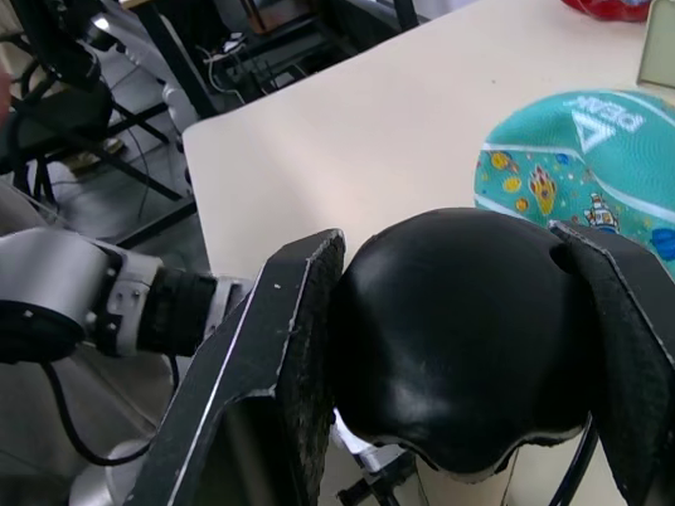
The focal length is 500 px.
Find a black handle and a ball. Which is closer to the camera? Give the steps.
Black handle: pixel (453, 334), depth ~ 7.1 cm
Ball: pixel (611, 183), depth ~ 28.8 cm
Comparison: 7.1 < 28.8
Answer: black handle
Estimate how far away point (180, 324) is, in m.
0.329
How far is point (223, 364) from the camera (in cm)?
6.1
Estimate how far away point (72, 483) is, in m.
0.425
